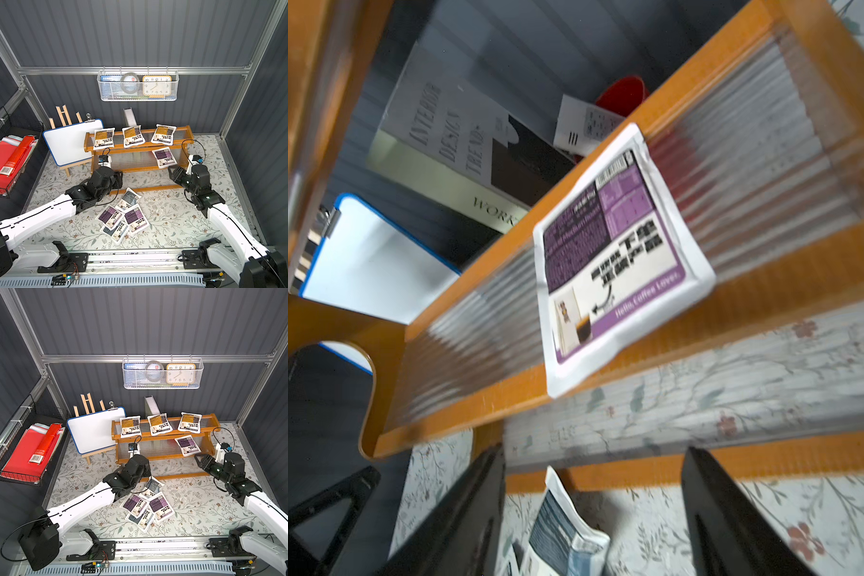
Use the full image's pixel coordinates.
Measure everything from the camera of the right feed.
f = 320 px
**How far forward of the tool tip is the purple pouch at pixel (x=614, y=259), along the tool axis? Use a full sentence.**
Along where the gripper points, the separation between its tips and the purple pouch at pixel (x=614, y=259) is 9 cm.

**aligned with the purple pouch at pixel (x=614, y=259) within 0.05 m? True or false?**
True.

